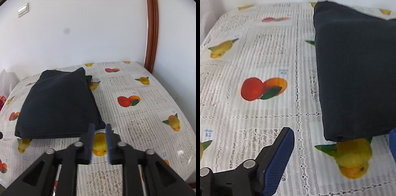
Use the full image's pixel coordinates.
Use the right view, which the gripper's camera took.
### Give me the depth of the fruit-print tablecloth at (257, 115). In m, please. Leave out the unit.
0.273

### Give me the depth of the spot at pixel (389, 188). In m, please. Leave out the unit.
0.187

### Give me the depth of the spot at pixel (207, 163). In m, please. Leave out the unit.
0.228

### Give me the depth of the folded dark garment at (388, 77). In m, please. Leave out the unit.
0.239

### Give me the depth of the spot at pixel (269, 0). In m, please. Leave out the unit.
0.526

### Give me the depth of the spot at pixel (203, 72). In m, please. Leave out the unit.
0.346

